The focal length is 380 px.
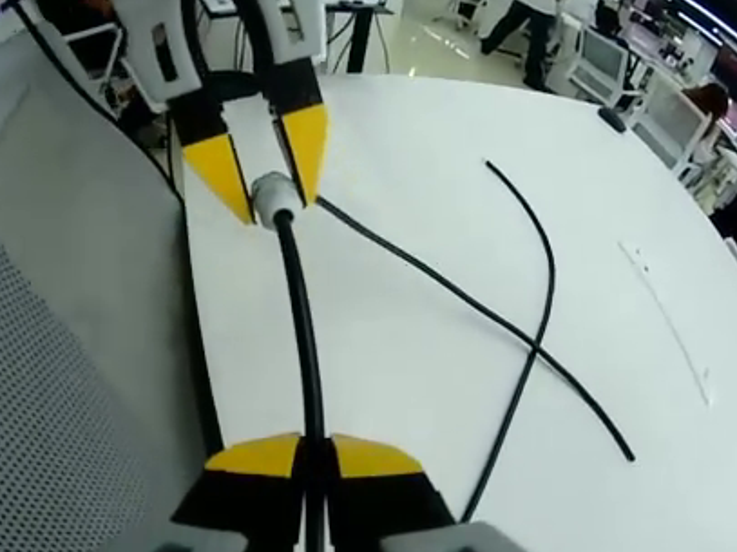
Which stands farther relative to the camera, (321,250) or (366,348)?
(321,250)

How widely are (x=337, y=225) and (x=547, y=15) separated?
3.870m

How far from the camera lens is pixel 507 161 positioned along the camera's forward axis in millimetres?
538

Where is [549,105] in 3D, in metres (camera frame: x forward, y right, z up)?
(0.772, 0.443, 0.396)

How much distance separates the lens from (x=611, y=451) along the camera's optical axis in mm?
290

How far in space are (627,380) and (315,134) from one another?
409mm

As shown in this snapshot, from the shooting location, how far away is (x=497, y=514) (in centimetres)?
24.1

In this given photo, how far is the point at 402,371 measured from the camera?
0.981 feet

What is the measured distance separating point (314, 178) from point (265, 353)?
6.46 inches

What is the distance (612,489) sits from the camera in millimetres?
266

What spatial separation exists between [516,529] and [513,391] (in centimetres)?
12.1

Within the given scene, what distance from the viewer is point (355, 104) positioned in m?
0.540

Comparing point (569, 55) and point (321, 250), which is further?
point (569, 55)

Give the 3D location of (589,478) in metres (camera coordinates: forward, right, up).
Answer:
(0.270, 0.208, -0.183)

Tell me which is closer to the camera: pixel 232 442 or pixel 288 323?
pixel 232 442

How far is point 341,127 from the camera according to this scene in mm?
489

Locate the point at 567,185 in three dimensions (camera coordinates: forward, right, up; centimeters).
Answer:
(55.0, 32.8, 14.3)

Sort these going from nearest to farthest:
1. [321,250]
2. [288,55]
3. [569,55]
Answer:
[288,55] → [321,250] → [569,55]

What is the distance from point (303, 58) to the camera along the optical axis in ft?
0.460

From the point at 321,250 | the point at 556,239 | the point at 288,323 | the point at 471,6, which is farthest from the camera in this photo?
the point at 471,6

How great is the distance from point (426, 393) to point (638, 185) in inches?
28.05

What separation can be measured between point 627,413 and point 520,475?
0.163 m

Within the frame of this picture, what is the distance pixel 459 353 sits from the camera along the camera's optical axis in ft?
1.051
